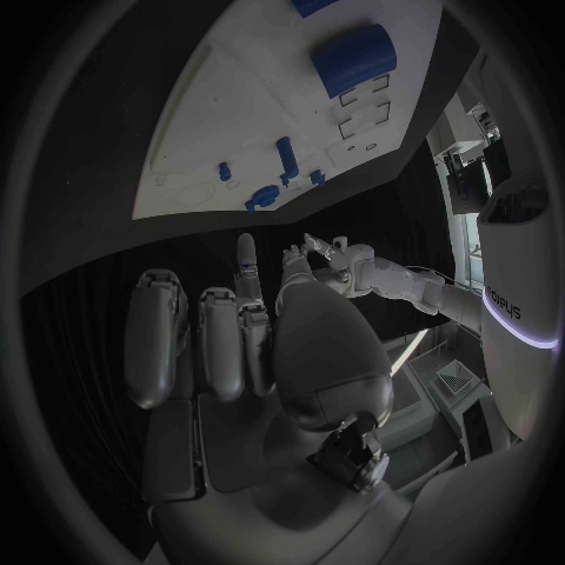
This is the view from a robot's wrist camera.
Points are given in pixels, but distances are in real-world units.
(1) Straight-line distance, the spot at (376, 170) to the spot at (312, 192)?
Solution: 220 mm
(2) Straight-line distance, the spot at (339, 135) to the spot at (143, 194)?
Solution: 282 mm
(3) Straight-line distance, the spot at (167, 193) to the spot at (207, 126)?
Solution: 117 mm
